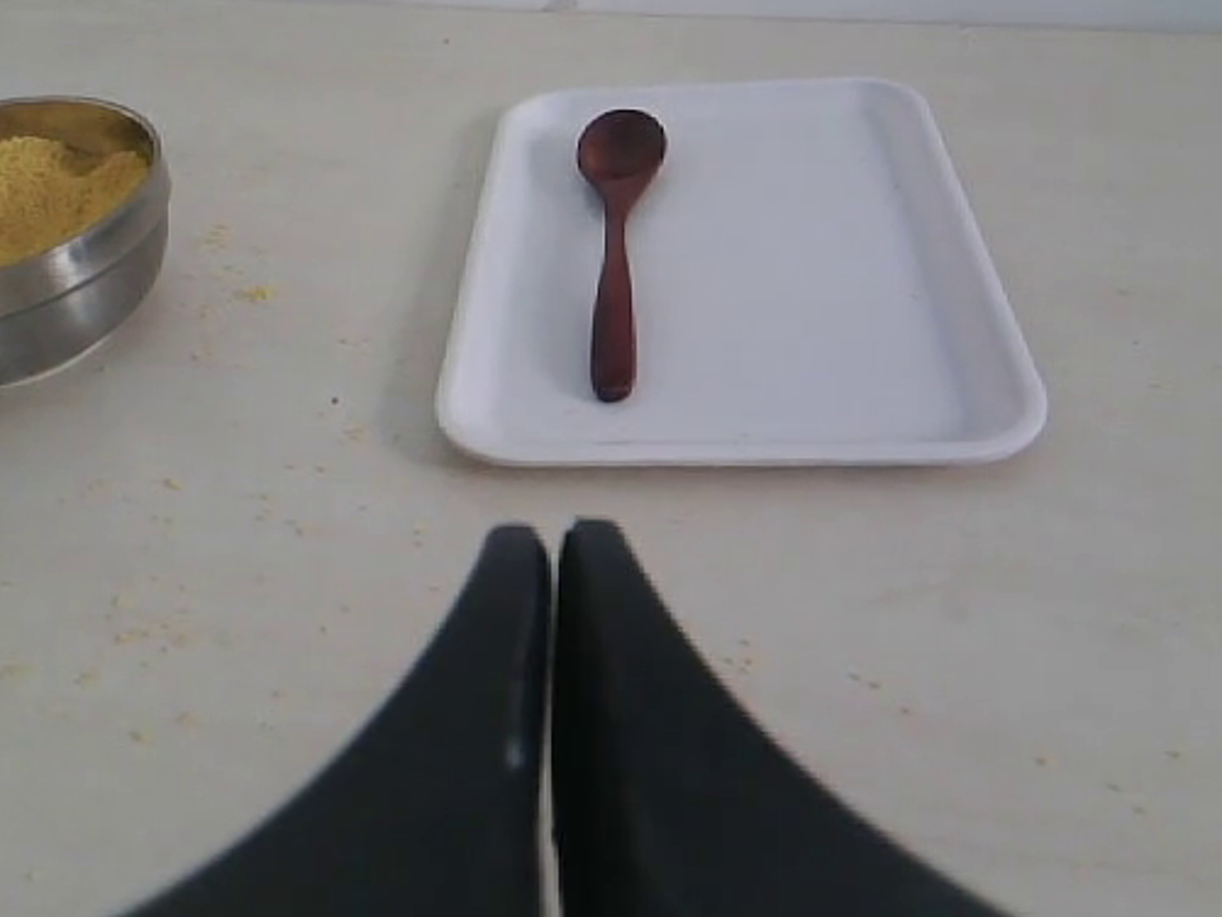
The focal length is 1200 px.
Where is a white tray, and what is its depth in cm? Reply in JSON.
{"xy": [823, 313], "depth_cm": 44.3}
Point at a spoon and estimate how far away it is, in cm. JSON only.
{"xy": [623, 145], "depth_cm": 52.8}
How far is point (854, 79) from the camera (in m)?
0.575
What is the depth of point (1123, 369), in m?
0.407
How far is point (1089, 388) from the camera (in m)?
0.400
